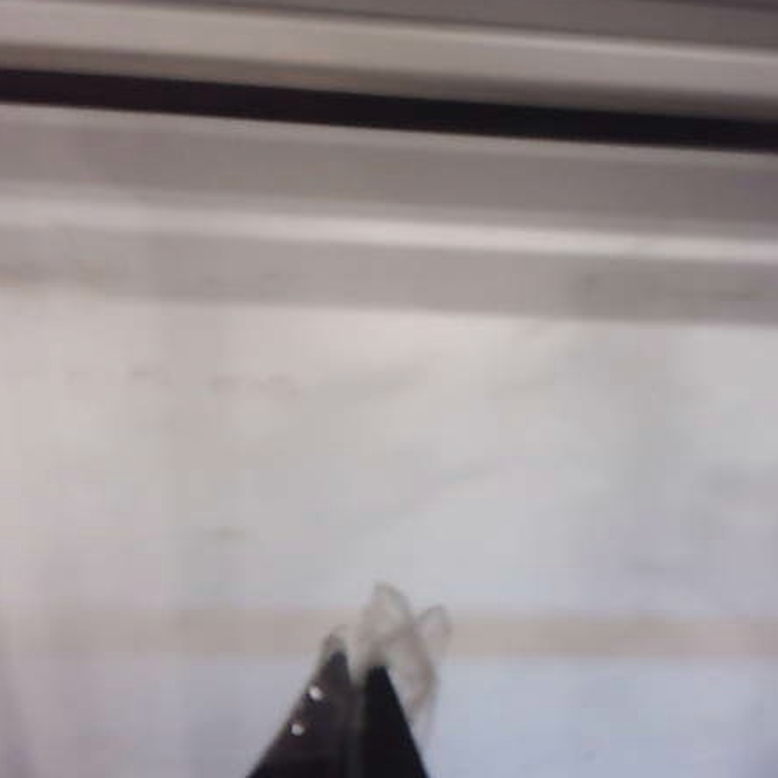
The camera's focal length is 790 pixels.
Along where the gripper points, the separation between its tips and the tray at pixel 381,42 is 19.0 centimeters.
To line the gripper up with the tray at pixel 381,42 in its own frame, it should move 0.7 centimeters to the left and 4.7 centimeters up.
